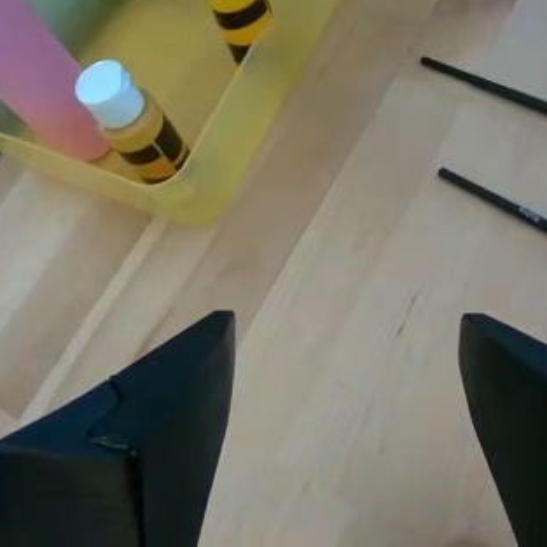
Input: If the box drawn around the yellow bottle near [243, 14] is expanded until it covers the white cap near [107, 91] too, which vertical edge of the box stays where it was, the left or right one?
Output: Right
Input: Reading this image like a line of English text, which would you reach first, the yellow bottle near [243, 14] or the white cap near [107, 91]?
Output: The white cap
